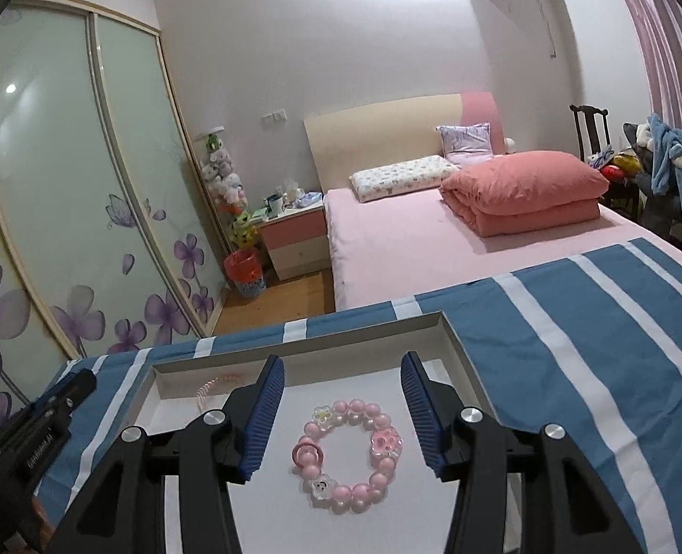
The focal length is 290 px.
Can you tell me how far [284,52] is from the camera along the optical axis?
1596 millimetres

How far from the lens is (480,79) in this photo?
170.8 centimetres

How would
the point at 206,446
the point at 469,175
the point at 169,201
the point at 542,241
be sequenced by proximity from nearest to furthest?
the point at 206,446 < the point at 542,241 < the point at 469,175 < the point at 169,201

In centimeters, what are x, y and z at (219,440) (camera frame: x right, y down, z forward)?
(-3.4, 4.5, 6.8)

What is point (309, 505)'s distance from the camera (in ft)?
0.510

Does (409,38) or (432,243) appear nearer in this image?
(432,243)

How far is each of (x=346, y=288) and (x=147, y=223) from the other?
1.110 meters

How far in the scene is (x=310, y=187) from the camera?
208.3 centimetres

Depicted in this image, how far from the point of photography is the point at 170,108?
1616 millimetres

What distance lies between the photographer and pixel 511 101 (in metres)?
1.779

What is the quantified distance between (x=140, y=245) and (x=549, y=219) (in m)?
1.869

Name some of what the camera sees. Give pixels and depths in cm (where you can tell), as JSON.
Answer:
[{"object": "shallow white tray", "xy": [296, 345], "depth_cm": 26.9}, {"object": "pink bead bracelet", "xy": [349, 455]}, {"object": "thin pink bead strand", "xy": [209, 383]}]

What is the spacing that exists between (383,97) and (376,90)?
0.217 feet

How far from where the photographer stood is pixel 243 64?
5.276ft

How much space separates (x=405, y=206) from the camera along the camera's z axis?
4.849 feet

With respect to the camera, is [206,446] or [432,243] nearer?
[206,446]

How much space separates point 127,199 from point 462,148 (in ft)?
6.871

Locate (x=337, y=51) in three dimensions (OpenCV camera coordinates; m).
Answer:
(-0.027, -1.588, 1.617)
